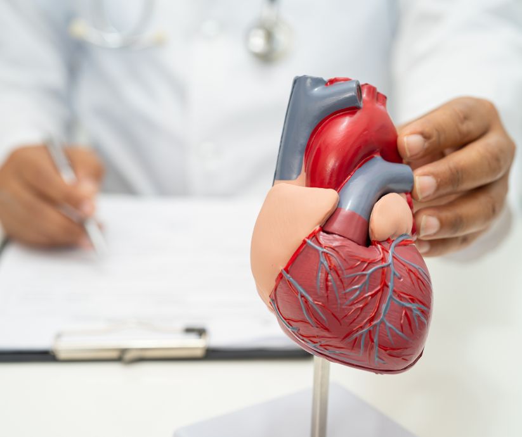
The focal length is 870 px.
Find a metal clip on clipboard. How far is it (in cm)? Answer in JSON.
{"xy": [130, 344], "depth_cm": 55.9}
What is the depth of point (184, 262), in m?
0.689
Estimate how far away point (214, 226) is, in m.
0.762
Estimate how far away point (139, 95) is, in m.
0.836
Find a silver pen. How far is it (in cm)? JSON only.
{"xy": [71, 180], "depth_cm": 74.8}
